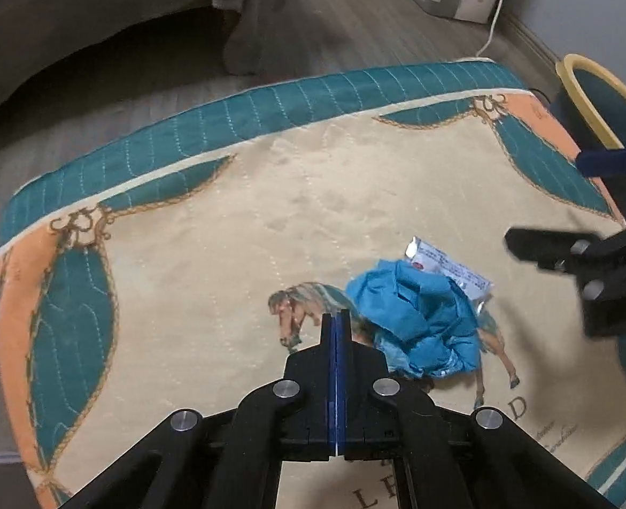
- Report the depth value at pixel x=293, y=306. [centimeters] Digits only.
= 17.5
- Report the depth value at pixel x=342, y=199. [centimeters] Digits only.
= 19.9
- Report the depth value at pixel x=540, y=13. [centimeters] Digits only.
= 59.0
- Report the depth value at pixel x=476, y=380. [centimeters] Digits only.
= 15.9
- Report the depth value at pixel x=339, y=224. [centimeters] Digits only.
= 19.3
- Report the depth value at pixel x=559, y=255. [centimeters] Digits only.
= 10.5
